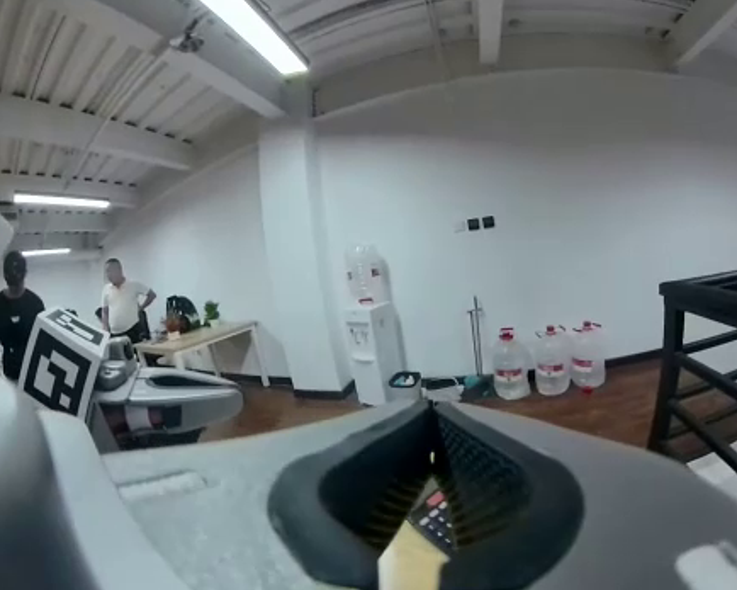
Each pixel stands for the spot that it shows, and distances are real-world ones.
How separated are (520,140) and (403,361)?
2.054 metres

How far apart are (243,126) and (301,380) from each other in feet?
8.637

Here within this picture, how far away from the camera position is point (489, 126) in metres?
1.580

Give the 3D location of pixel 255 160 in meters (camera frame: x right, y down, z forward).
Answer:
(-1.193, -1.316, 2.385)

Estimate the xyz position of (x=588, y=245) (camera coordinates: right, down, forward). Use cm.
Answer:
(164.8, -36.0, 145.4)

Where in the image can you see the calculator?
(428, 517)

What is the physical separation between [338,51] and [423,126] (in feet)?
3.195

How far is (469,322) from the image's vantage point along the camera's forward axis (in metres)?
1.901

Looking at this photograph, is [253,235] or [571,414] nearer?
[571,414]

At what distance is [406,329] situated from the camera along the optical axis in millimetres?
2095

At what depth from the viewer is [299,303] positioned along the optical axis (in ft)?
7.189

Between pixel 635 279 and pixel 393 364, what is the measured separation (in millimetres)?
2105

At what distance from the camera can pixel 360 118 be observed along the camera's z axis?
1.931 meters

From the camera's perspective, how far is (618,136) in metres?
1.175

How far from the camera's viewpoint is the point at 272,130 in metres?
2.073

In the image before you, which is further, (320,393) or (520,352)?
(320,393)

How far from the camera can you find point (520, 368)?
64.02 inches

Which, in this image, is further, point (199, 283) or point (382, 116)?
point (199, 283)
